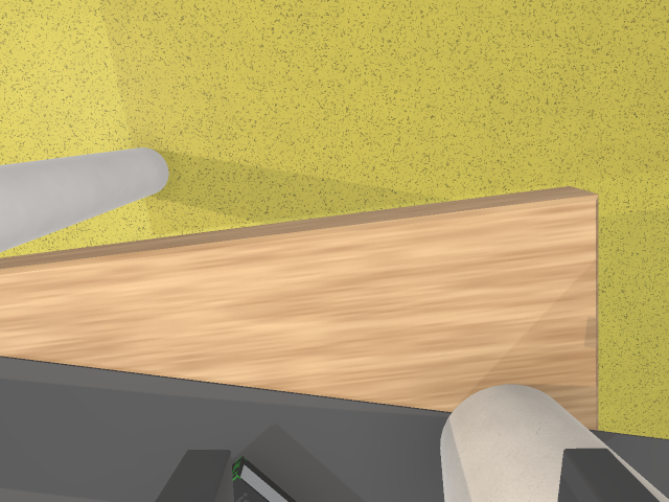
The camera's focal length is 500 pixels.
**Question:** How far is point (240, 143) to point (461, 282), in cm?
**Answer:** Straight line: 81.0 centimeters.

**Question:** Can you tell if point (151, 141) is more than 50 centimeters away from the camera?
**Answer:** yes

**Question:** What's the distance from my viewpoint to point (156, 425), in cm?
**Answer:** 21.2 centimeters from the camera.

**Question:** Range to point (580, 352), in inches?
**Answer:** Close to 8.0 inches.

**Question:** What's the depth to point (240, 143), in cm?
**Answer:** Around 94.4 centimeters.

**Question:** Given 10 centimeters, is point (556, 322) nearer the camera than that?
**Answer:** no

